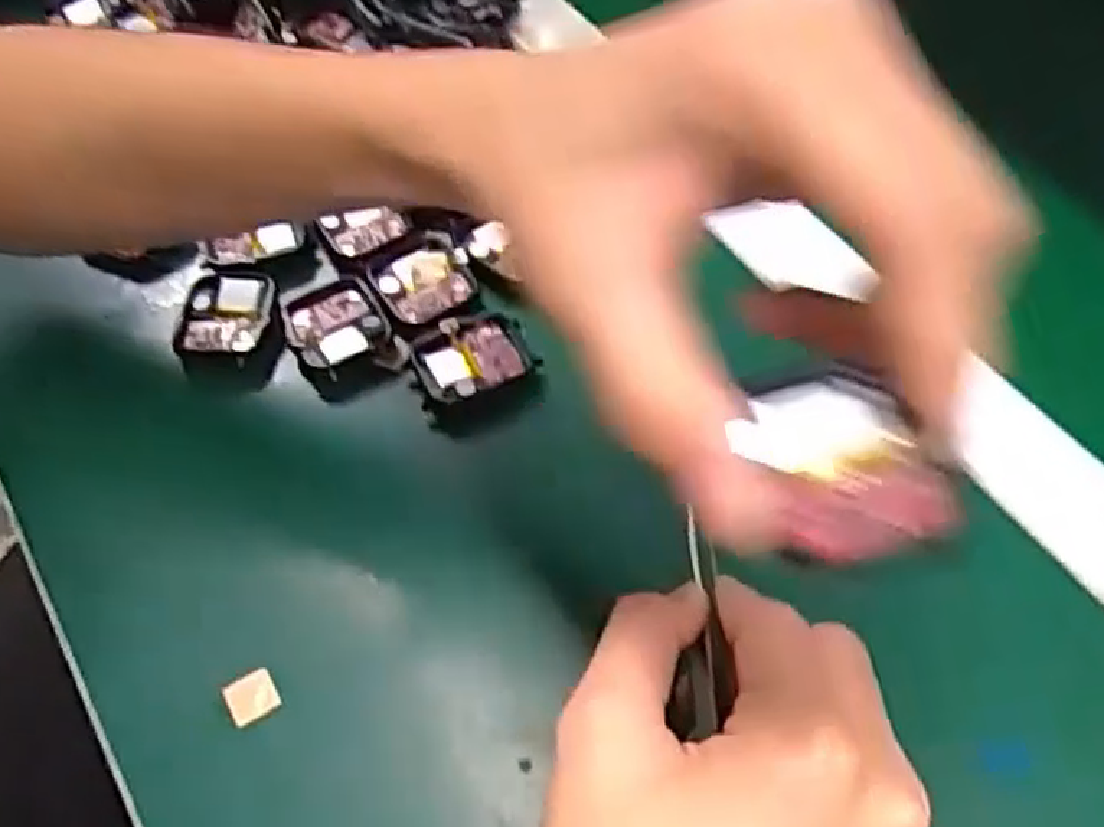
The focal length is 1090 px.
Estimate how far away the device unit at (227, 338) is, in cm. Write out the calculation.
Edges: (229, 272), (229, 390)
Actual size ≈ 4.9 cm
Size in pixels = 390 - 272 = 118 px
Distance = focal length * actual size / size in pixels = 1090 * 4.9 / 118 = 45.3 cm
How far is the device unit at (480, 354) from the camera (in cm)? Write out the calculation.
Edges: (415, 379), (522, 335)
Actual size ≈ 4.6 cm
Size in pixels = sqrt((522 - 415)^2 + (379 - 335)^2) = 116 px
Distance = focal length * actual size / size in pixels = 1090 * 4.6 / 116 = 43.2 cm
